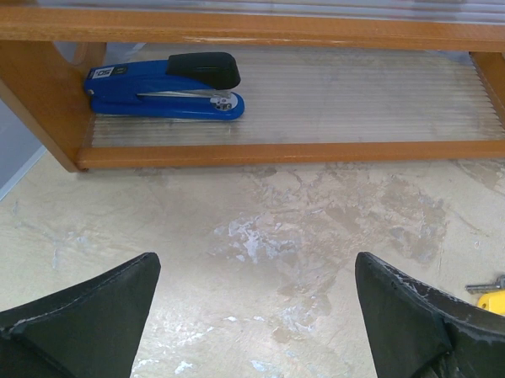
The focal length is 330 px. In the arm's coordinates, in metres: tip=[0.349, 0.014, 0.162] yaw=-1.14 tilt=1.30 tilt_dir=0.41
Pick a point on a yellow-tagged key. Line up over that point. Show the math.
Yellow-tagged key: at (502, 302)
Going straight down, the gripper lands at: (245, 311)
Error right in the picture ≈ 0.233 m
Error up in the picture ≈ 0.009 m
Picture right, in the arm's axes = (cos(yaw), sin(yaw)) = (cos(-1.14), sin(-1.14)) = (0.418, -0.909)
Picture up, in the arm's axes = (-sin(yaw), cos(yaw)) = (0.909, 0.418)
Move = error right × picture right + error up × picture up = 0.233 × (0.418, -0.909) + 0.009 × (0.909, 0.418) = (0.106, -0.208) m
Goal = tip + move = (0.349, 0.014) + (0.106, -0.208) = (0.455, -0.194) m
Length of the move = √(0.106² + (-0.208)²) = 0.233 m
Lined up before the move (within 0.02 m)? 0.233 ≥ 0.02, so no
